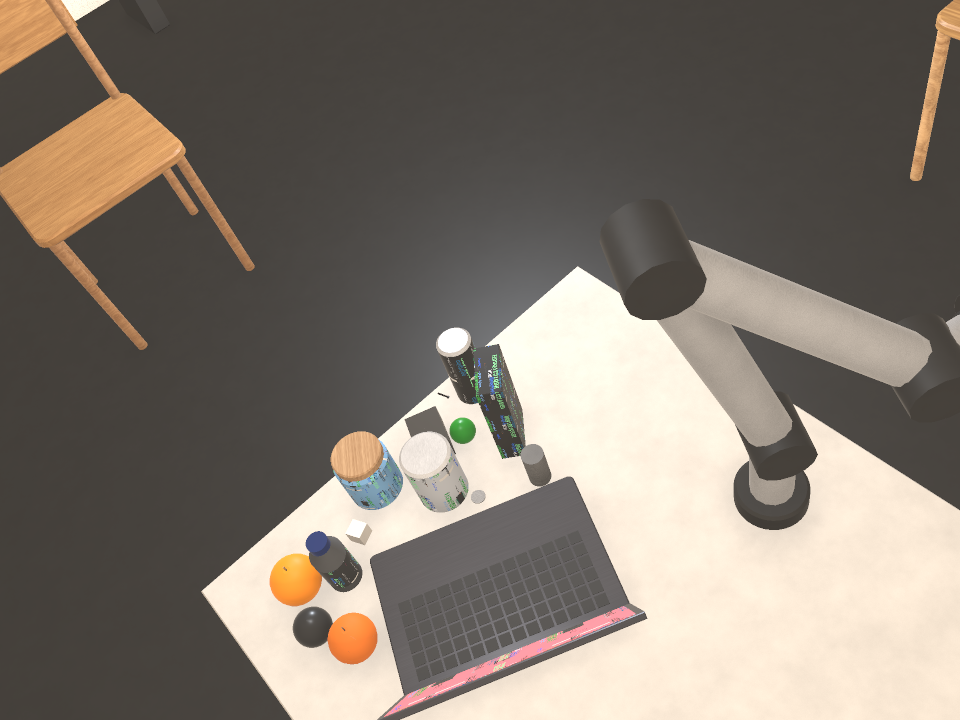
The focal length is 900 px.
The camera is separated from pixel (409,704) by 0.98 m.
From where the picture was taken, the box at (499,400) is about 1.21 m away.
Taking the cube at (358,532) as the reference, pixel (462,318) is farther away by 1.08 m.
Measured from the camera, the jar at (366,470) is 1.25 m away.
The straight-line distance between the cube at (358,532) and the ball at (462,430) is 0.21 m.
